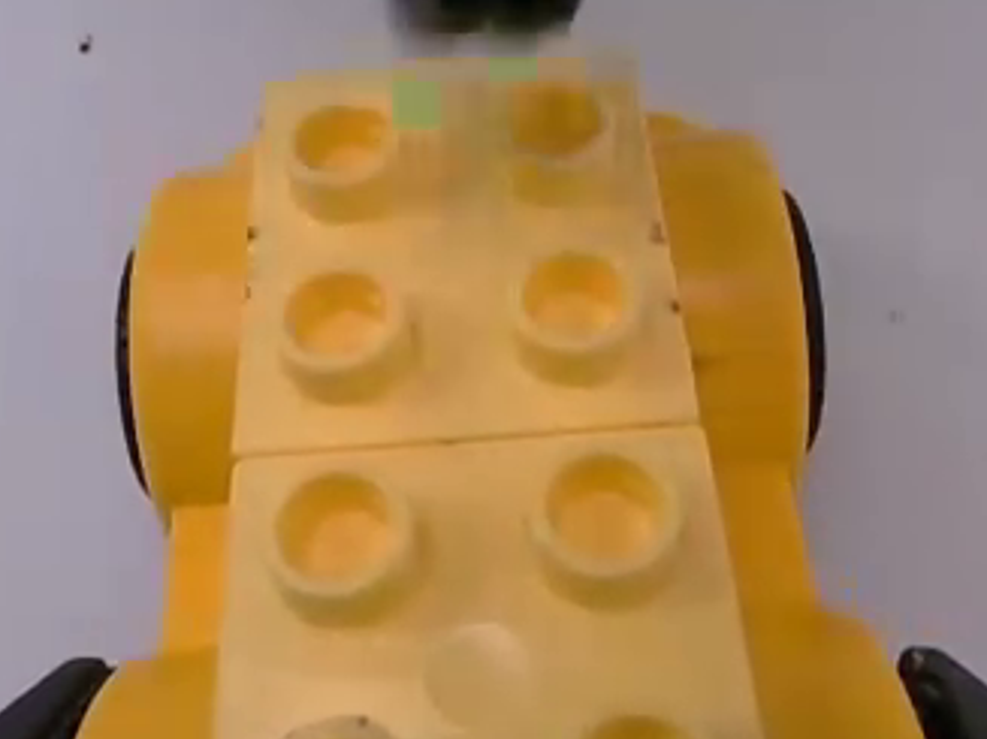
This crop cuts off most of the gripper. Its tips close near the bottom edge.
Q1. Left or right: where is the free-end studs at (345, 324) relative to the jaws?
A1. Left.

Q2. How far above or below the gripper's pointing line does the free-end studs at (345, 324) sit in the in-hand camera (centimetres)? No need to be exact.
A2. Up 3 cm.

